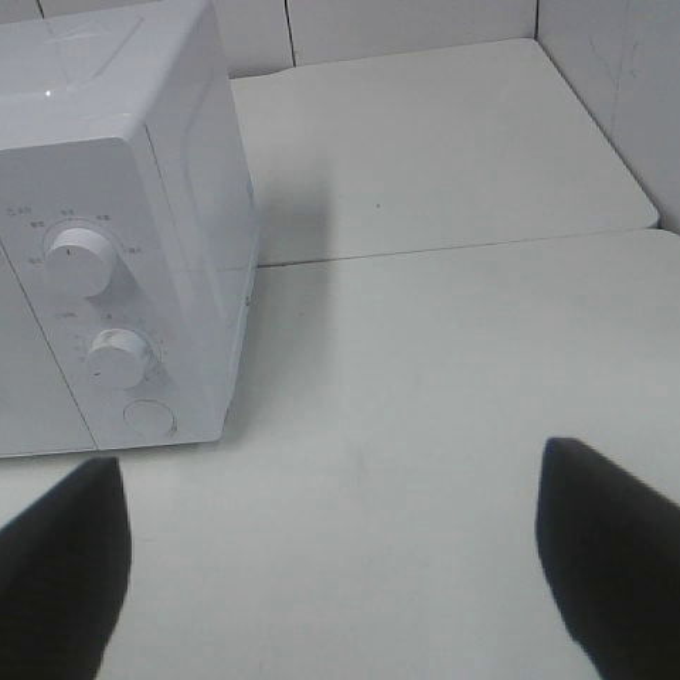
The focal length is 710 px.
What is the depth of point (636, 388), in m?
0.519
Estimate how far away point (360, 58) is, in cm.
116.1
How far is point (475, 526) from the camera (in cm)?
44.4
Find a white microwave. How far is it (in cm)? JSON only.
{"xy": [58, 216], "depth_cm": 39.7}
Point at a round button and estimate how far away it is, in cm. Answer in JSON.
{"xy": [81, 258], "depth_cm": 39.4}
